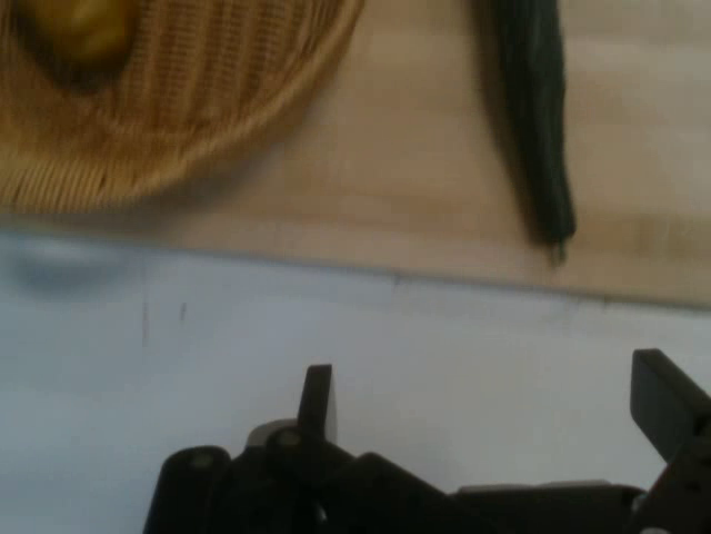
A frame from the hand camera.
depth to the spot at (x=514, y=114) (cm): 36.4
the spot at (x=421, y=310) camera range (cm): 37.0
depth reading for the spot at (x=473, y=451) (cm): 35.5
